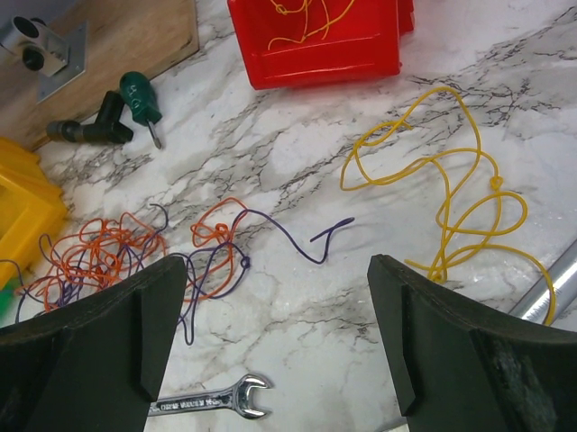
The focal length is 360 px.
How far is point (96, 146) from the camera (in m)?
0.419
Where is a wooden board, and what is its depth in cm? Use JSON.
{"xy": [145, 36], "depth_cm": 41.4}
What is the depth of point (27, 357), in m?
0.061
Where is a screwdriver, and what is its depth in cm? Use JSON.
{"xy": [137, 92], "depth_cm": 36.5}
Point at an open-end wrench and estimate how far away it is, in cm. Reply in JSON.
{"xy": [235, 398], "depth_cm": 25.0}
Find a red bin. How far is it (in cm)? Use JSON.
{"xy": [359, 47], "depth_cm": 23.9}
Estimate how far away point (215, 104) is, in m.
0.347
